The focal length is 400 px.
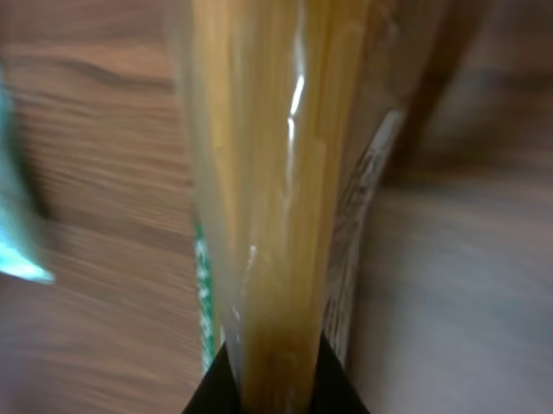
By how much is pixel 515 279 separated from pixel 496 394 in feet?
0.144

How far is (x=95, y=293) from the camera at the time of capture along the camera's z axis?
20.9 cm

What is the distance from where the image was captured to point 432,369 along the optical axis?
134mm

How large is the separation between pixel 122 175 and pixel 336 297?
0.098m

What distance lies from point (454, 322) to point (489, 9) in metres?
0.087

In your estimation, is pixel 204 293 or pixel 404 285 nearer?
pixel 404 285

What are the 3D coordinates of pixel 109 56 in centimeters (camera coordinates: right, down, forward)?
(-6.0, -5.4, 14.2)

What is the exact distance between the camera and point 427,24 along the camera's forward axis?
0.095m

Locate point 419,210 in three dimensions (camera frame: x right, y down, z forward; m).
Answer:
(0.041, 0.001, 0.114)

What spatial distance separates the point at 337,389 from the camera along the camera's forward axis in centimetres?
6.5

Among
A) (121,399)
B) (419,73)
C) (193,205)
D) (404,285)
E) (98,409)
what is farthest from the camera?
(98,409)

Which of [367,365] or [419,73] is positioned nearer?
[419,73]

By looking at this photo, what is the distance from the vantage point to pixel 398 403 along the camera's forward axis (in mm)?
146

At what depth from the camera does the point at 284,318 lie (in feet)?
0.239

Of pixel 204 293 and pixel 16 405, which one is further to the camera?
pixel 16 405

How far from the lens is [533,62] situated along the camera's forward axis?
0.089m

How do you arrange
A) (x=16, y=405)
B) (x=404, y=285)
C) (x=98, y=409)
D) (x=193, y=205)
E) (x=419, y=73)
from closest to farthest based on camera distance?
(x=419, y=73) < (x=404, y=285) < (x=193, y=205) < (x=98, y=409) < (x=16, y=405)

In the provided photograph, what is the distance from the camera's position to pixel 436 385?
13.6 centimetres

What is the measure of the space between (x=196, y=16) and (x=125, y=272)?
12.4 centimetres

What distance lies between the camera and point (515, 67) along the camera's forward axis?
0.091 m

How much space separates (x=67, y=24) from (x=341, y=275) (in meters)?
0.133

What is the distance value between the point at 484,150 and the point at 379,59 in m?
0.035

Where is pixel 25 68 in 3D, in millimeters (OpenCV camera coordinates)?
(-104, -58, 165)
